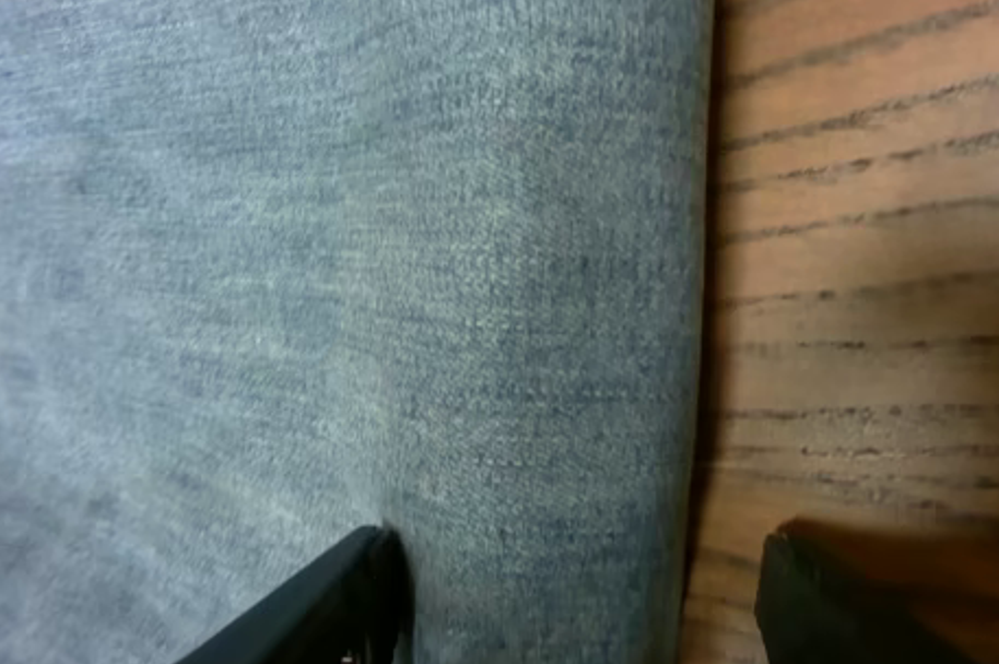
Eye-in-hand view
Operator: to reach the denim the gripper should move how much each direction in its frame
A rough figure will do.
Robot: 5cm left, 4cm up and 6cm forward
